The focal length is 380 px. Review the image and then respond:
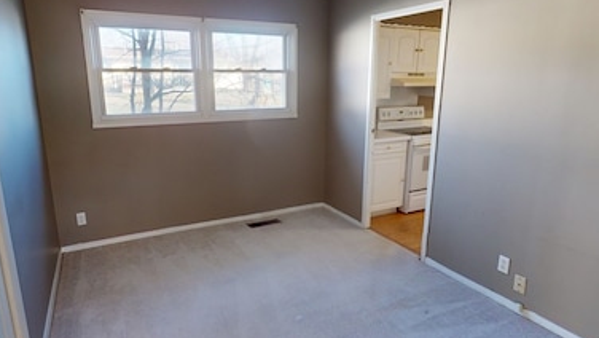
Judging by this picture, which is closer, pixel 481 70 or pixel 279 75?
pixel 481 70

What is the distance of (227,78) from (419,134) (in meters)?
2.14

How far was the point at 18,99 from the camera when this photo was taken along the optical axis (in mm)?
2100

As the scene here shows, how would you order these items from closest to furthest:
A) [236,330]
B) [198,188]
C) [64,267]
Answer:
[236,330] < [64,267] < [198,188]

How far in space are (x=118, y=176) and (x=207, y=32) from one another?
1.51 metres

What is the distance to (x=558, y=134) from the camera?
2189 mm

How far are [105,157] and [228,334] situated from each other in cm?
193

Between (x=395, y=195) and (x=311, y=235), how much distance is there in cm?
112

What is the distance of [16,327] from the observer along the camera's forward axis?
5.20 feet

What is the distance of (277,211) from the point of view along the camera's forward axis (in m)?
4.16

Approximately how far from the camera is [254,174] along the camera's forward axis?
3928 mm

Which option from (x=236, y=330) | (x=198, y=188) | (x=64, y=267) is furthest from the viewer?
(x=198, y=188)

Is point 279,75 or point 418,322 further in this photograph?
point 279,75

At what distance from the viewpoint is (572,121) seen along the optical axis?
2.12m

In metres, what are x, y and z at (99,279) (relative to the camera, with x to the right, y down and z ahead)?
(-1.49, 0.82, 2.76)

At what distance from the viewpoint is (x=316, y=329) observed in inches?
90.1

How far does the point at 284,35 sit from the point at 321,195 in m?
1.79

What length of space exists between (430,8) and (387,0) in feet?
1.60

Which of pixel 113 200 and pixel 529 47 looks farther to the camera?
pixel 113 200

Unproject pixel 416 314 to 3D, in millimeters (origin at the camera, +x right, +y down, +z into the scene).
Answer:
(727, 918, 2457)

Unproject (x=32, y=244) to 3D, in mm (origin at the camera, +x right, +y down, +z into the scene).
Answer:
(-1477, 417, 2026)

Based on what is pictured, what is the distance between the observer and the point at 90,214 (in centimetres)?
324

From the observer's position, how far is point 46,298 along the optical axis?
7.37ft
